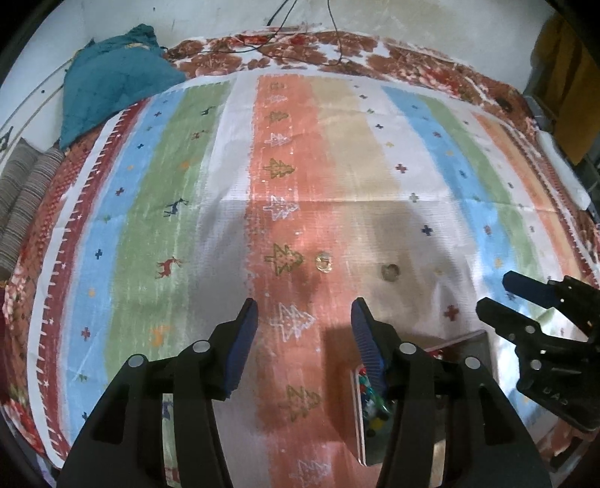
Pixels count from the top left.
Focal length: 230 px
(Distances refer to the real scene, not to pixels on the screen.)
The distance of the spot at pixel 266,245 from the spot at pixel 313,353 is about 125mm.
The distance between the lens and the spot at pixel 313,353 is 204mm.
From where the picture was taken, the spot at pixel 359,408 is about 133mm away.
Looking through the camera, the spot at pixel 359,141 is about 350mm away.
The range offset of the spot at pixel 458,96 beyond the spot at pixel 428,112 is 107mm.
